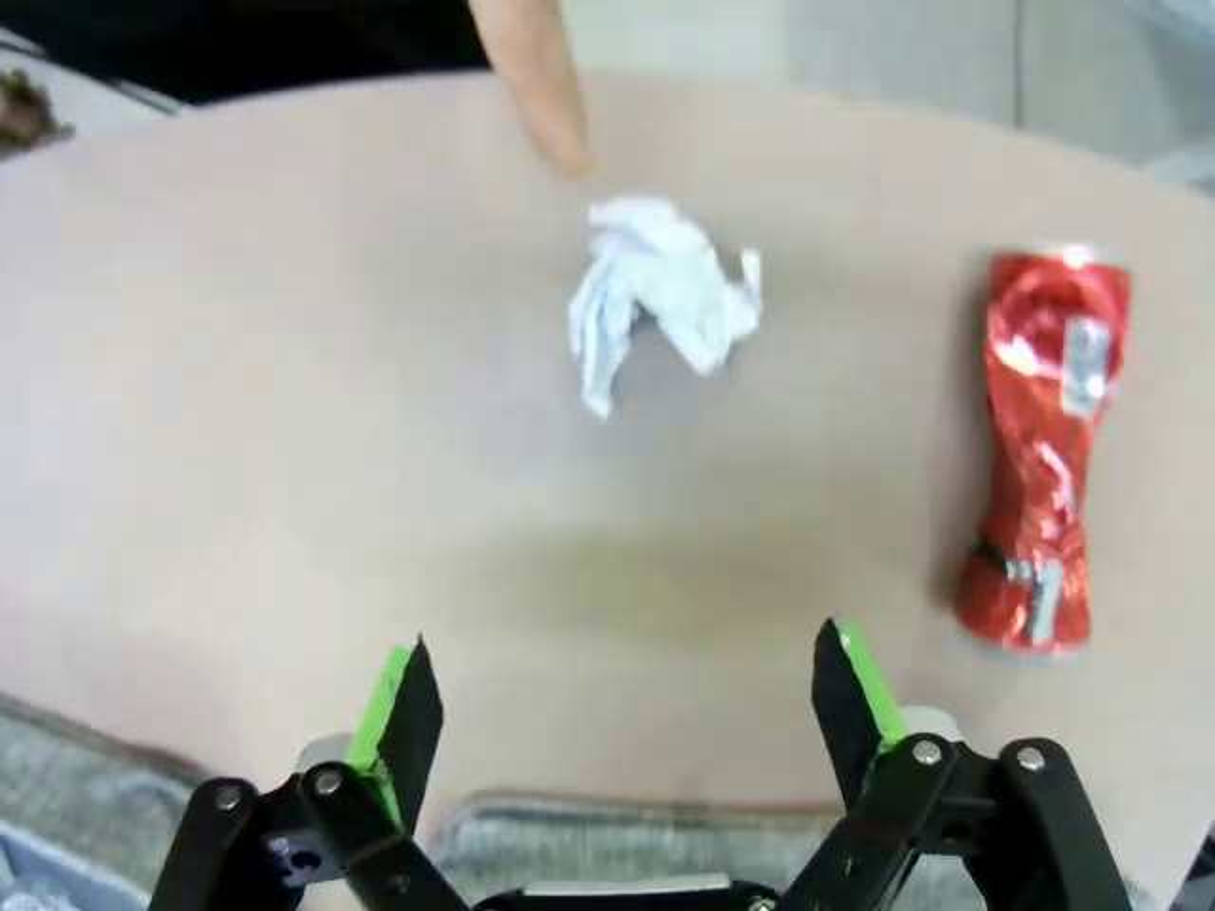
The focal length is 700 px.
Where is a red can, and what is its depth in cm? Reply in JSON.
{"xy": [1039, 445], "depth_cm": 17.6}
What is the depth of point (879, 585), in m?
0.22
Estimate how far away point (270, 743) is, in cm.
25.0
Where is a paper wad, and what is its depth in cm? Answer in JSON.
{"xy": [661, 295], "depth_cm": 20.6}
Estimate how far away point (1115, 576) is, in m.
0.22
